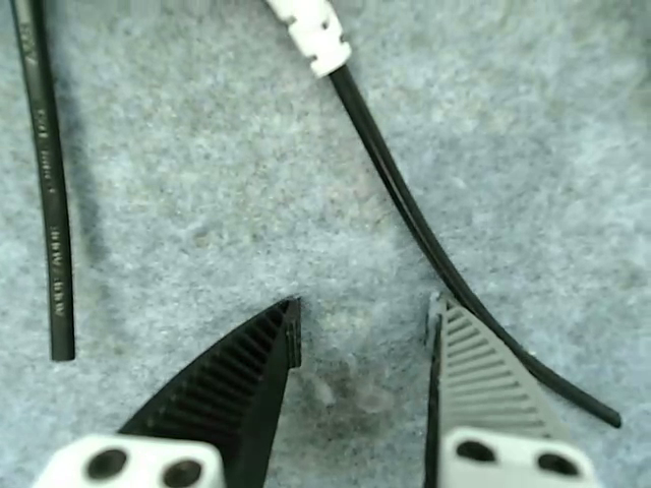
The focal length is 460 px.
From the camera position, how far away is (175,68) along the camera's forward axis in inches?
3.88

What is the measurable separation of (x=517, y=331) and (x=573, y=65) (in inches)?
2.65

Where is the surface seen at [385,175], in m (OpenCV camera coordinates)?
(0.013, -0.016, 0.105)

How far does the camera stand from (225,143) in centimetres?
10.5

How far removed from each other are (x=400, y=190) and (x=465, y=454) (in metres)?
0.056

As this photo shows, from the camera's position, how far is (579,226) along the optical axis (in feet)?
0.367

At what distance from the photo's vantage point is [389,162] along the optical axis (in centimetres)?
10.4

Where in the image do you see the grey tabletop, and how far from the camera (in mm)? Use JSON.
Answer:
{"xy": [204, 203], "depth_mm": 111}

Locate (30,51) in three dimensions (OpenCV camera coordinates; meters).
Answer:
(-0.060, -0.039, 0.092)

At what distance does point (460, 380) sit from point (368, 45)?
70 mm

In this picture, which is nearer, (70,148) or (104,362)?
(70,148)

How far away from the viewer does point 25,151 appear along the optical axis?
10.7 cm

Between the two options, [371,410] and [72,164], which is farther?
[371,410]

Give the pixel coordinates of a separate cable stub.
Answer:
(46,183)

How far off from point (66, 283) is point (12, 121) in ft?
0.126

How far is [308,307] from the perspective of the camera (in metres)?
0.122

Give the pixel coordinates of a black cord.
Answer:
(407, 214)

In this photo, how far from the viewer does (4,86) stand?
0.331ft

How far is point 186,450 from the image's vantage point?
2.80 inches

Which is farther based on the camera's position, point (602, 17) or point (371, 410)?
point (371, 410)
